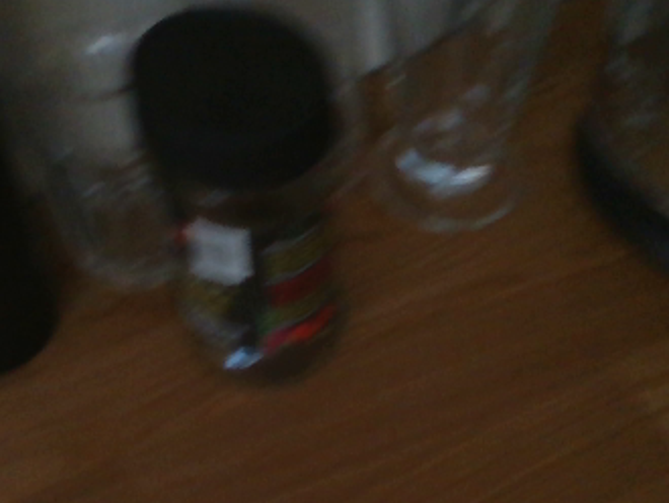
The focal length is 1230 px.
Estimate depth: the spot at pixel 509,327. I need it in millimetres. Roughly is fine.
513

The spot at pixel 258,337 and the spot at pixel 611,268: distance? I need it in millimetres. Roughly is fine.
171

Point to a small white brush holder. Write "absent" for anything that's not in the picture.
absent

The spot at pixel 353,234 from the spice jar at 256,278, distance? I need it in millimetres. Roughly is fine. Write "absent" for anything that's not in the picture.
134

